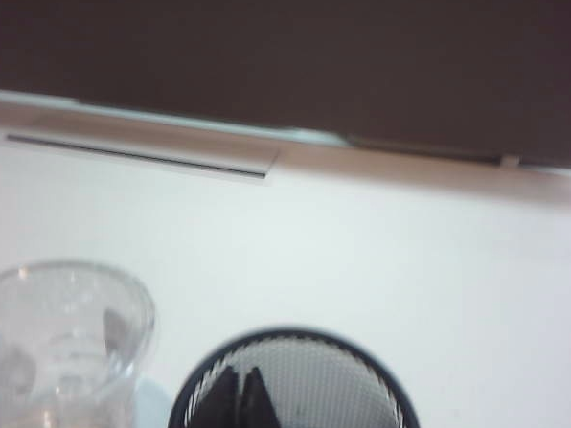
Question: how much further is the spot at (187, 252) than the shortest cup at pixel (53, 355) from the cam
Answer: by 242 millimetres

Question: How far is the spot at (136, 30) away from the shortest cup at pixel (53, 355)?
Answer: Straight line: 566 millimetres.

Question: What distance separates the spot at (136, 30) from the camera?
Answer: It's roughly 617 millimetres from the lens.

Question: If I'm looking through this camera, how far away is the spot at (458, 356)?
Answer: Depth: 315 millimetres.

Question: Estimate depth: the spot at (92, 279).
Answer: It's 194 millimetres away.

